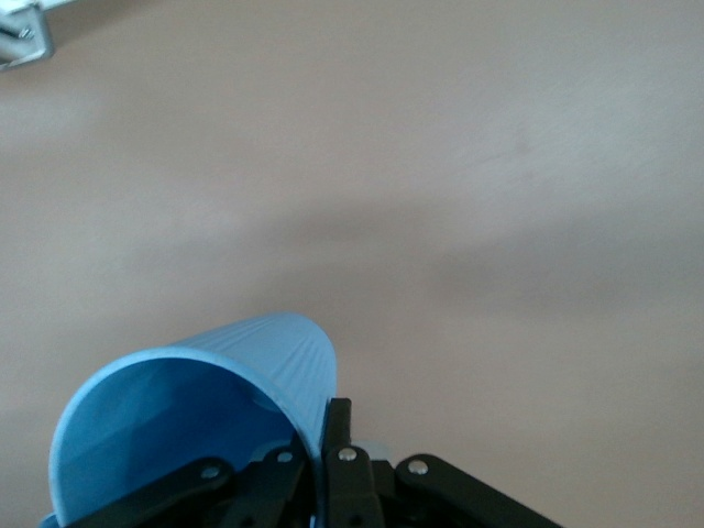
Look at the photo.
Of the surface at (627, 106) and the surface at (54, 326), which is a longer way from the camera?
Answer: surface at (54, 326)
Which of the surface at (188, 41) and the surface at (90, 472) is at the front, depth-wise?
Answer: surface at (90, 472)
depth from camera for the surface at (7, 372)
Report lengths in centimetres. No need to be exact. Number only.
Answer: 48
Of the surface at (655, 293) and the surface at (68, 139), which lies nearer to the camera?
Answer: surface at (655, 293)
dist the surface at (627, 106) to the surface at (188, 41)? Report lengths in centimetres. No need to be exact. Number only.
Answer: 36
